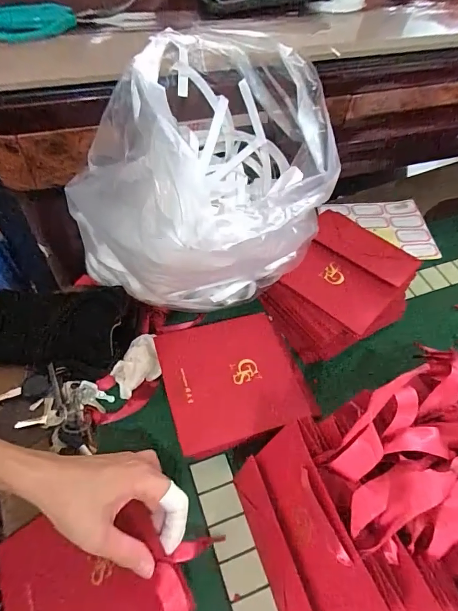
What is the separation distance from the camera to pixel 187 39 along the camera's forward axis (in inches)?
16.25

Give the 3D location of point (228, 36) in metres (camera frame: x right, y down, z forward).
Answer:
(-0.001, -0.272, 0.402)

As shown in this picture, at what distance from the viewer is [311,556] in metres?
0.301

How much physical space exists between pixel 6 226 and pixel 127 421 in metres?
0.603

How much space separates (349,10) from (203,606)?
2.176ft

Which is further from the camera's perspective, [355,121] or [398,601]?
[355,121]

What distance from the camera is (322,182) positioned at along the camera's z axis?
31.9 cm

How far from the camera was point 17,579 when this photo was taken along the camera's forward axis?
348 mm

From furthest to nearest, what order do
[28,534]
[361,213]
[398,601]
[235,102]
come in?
[361,213] > [235,102] > [28,534] > [398,601]

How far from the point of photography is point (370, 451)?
0.920 feet

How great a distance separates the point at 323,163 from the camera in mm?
319

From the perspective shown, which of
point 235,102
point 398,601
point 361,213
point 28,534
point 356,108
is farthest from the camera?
point 361,213

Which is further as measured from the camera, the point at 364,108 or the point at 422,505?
the point at 364,108

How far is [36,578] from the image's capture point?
34.7cm

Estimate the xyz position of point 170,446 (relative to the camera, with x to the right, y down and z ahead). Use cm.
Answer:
(-6.3, 15.2, 43.1)

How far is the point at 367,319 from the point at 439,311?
15.9 centimetres

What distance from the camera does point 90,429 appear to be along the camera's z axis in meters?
0.432

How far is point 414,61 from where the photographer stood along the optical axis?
45.6 centimetres

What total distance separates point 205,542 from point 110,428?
0.155 metres

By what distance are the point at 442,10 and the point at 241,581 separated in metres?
0.687

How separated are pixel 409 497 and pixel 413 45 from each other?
0.468 m

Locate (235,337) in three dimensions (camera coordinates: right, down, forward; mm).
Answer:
(7, 37, 460)

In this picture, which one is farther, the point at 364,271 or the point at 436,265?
the point at 436,265
